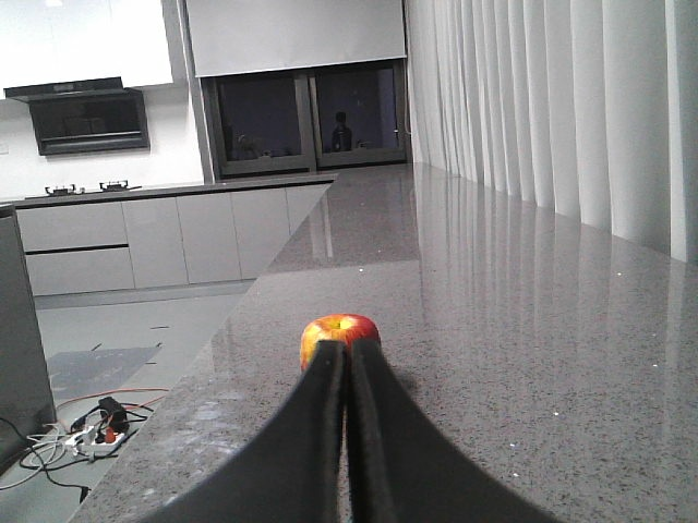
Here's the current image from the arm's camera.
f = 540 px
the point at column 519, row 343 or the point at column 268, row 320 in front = the point at column 519, row 343
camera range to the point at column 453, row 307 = 67.2 centimetres
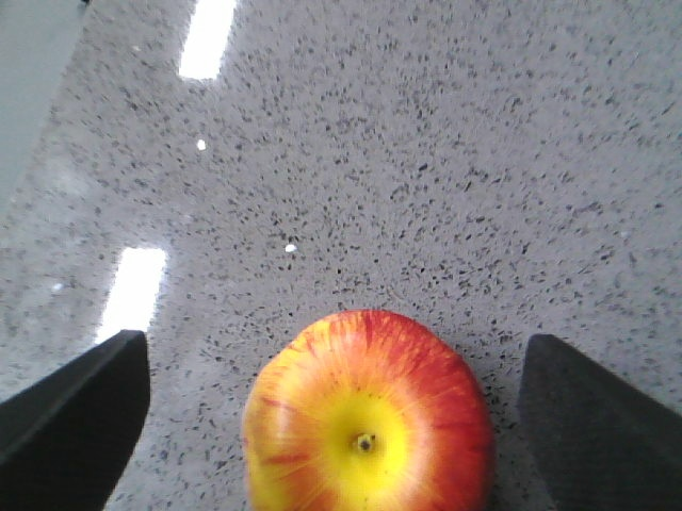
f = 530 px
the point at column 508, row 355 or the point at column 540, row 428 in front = the point at column 540, row 428
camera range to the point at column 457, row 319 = 20.6 centimetres
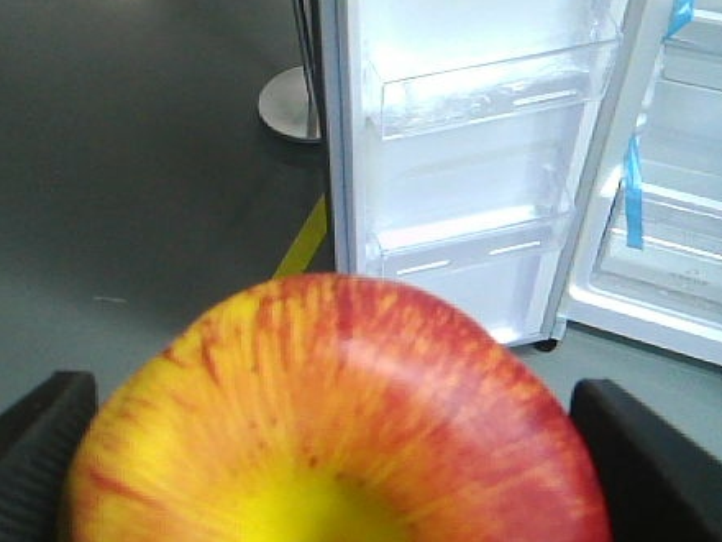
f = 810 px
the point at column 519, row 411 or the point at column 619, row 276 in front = the point at column 519, row 411
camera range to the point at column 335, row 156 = 98.4 centimetres
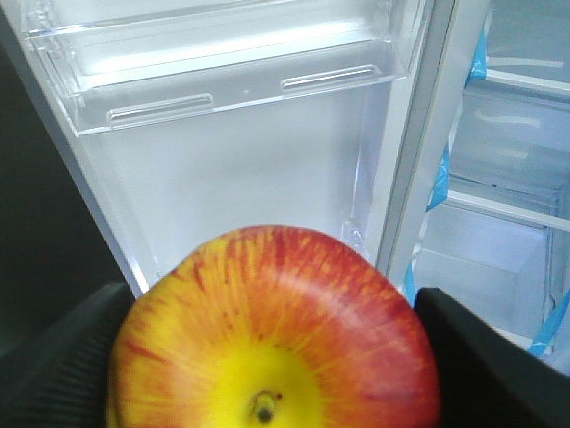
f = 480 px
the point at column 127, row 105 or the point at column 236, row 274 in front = the point at column 236, row 274
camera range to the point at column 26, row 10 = 32.7 centimetres
